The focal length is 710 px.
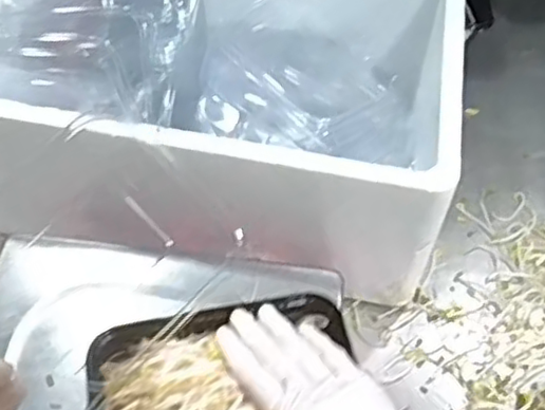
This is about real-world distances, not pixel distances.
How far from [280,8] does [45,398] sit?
479mm

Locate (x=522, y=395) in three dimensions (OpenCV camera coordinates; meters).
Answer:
(0.230, 0.175, 0.670)

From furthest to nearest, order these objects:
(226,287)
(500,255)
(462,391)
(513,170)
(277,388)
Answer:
(513,170), (500,255), (462,391), (226,287), (277,388)

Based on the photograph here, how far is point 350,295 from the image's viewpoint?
711 millimetres

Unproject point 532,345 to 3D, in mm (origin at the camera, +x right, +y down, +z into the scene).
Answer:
(252, 134, 699)

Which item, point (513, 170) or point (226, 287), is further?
point (513, 170)

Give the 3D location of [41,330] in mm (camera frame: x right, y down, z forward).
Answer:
(-187, 101, 577)

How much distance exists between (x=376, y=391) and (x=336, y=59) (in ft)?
1.503

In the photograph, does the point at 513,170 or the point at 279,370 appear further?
the point at 513,170

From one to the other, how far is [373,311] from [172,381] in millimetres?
297

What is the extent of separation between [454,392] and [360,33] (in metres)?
0.397

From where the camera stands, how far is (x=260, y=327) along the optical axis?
498 millimetres

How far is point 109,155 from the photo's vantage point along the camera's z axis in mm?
696

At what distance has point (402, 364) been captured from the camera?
0.680 m

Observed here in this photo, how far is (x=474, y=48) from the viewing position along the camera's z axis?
0.950 m

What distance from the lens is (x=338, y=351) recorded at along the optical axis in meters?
0.490

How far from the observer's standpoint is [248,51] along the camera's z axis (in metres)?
0.813

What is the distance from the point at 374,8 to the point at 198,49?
0.671 feet

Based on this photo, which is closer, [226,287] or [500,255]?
[226,287]

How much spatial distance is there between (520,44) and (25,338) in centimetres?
76.1

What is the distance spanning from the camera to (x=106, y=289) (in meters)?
0.599

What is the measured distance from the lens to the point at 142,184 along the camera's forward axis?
0.703m

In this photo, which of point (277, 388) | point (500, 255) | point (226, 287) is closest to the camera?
point (277, 388)
